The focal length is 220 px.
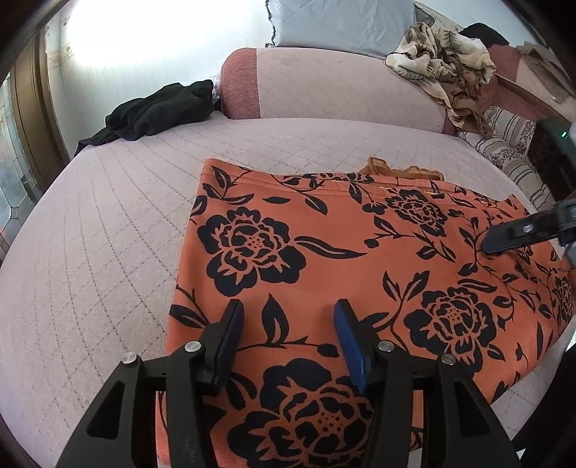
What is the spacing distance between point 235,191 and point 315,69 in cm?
51.3

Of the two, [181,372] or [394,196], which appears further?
[394,196]

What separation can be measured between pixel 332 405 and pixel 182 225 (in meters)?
0.198

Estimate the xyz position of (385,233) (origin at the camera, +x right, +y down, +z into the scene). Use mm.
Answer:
(80, -12, 168)

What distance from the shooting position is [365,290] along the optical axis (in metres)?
0.133

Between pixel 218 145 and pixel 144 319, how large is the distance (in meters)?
0.309

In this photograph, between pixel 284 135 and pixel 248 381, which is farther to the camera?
pixel 284 135

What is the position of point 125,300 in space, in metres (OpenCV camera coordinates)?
(-0.132, 0.043, 0.142)

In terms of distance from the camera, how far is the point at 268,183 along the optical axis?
199 millimetres

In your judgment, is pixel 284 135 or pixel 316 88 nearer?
pixel 284 135

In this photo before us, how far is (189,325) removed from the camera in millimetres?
106

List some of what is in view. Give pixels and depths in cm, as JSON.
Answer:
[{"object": "quilted bed cover", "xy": [108, 223], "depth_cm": 20.6}, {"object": "orange floral garment", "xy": [342, 273], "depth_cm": 14.1}]

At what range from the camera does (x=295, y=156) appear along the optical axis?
1.010 feet

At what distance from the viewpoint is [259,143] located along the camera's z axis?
343mm

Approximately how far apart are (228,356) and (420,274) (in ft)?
0.453

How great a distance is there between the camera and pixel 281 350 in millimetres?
104

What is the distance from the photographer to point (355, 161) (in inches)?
12.05

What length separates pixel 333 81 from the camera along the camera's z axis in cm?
46.3
